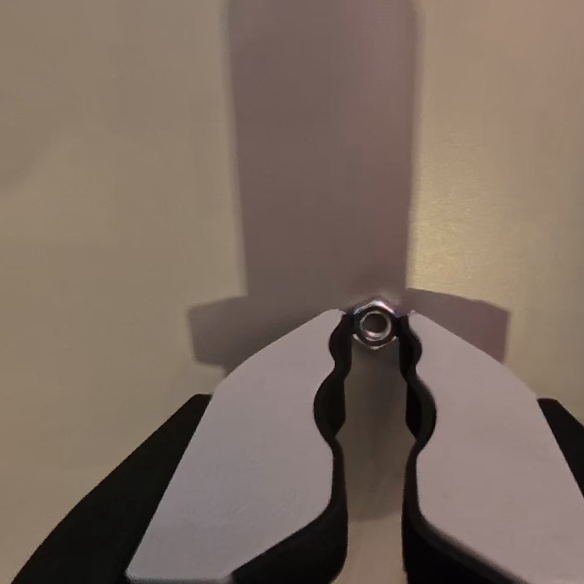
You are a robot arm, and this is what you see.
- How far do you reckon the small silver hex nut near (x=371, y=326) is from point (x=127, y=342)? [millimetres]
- It's about 76 mm.
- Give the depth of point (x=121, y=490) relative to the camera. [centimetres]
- It's 7.6 cm away.
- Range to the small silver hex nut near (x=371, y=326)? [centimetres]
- Roughly 14.2 cm.
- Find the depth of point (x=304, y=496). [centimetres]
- I'd estimate 7.0 cm.
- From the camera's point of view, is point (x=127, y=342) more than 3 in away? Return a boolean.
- true
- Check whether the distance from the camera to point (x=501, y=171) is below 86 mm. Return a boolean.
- false
